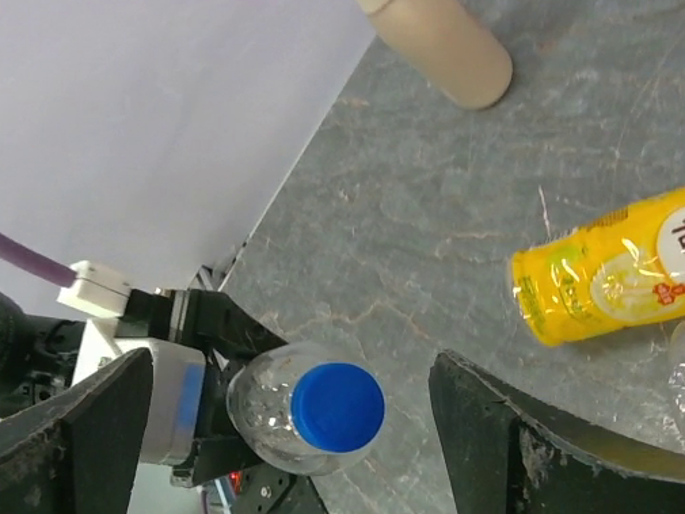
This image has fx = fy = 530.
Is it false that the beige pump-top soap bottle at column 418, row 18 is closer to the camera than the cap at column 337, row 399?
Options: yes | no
yes
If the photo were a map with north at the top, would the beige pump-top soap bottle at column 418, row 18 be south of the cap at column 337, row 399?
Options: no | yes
no
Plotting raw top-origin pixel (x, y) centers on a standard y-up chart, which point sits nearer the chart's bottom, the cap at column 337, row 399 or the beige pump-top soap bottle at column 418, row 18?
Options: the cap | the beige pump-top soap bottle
the beige pump-top soap bottle
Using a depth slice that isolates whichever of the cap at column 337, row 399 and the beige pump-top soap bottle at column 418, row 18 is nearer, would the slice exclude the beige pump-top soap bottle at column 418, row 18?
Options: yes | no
yes
